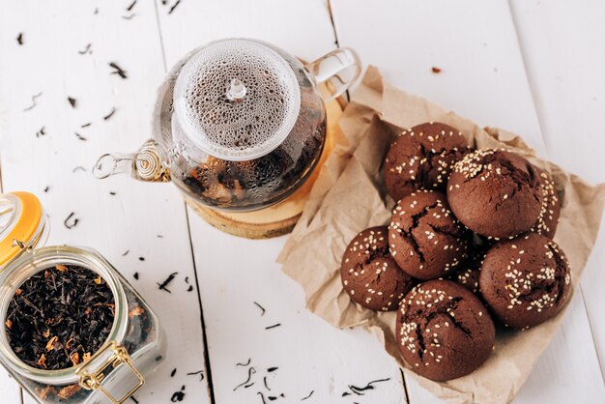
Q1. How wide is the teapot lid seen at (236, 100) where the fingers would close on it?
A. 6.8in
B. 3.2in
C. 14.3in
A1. B.

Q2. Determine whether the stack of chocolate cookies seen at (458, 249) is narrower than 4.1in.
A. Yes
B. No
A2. B.

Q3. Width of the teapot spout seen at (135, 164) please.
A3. 1.0in

